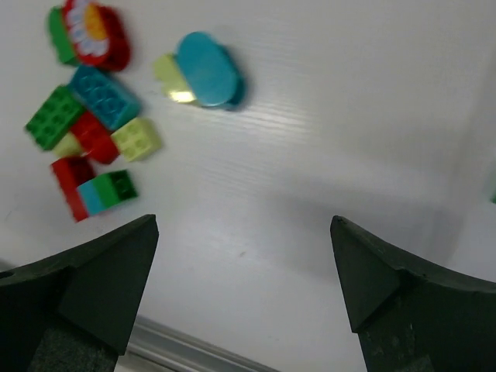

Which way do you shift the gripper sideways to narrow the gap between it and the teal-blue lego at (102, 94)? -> left
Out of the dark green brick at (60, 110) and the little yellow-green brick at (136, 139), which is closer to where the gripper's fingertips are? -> little yellow-green brick
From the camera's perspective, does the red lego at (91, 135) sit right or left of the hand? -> left
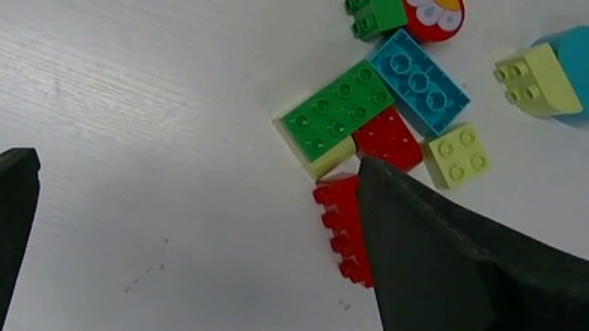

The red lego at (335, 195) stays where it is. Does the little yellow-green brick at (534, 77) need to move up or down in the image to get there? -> down
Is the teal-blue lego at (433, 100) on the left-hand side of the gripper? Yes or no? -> no
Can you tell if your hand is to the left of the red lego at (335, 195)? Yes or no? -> yes
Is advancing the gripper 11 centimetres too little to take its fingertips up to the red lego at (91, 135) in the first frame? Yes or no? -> yes
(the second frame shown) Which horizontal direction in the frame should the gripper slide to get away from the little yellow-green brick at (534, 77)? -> left
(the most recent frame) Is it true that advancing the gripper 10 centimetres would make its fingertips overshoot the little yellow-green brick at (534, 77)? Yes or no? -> no
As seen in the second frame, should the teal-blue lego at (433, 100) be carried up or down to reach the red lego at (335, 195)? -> down
